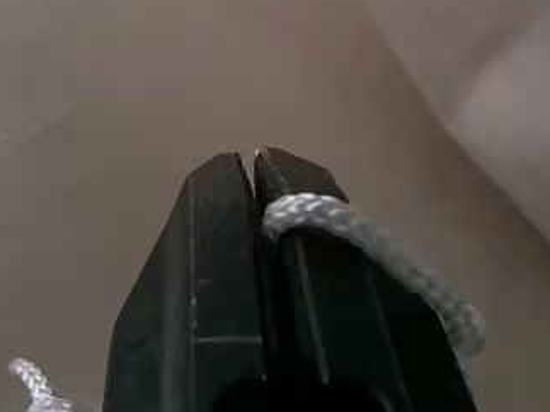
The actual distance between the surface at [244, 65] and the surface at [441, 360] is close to 10 cm.
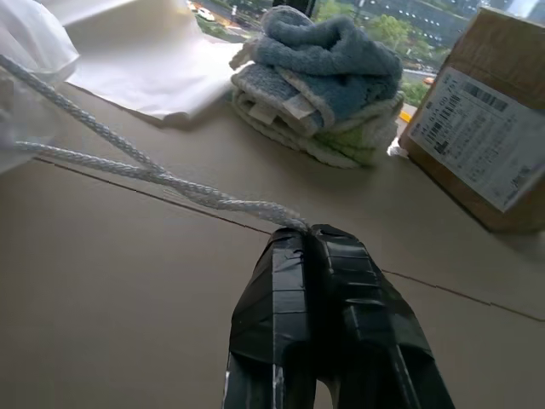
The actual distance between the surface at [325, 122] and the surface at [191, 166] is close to 10 cm.
